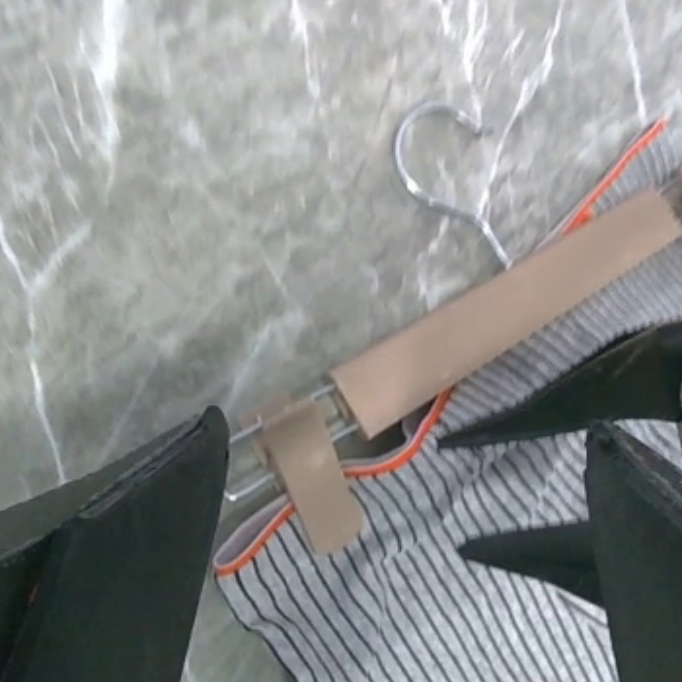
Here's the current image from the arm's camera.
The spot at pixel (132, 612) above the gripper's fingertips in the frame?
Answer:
No.
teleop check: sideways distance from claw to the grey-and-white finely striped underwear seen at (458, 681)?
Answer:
Close to 1.5 cm right.
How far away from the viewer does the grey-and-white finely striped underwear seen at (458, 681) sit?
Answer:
About 30.0 cm from the camera.
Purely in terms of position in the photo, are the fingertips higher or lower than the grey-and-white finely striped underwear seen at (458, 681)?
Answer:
The fingertips are higher in the photo.
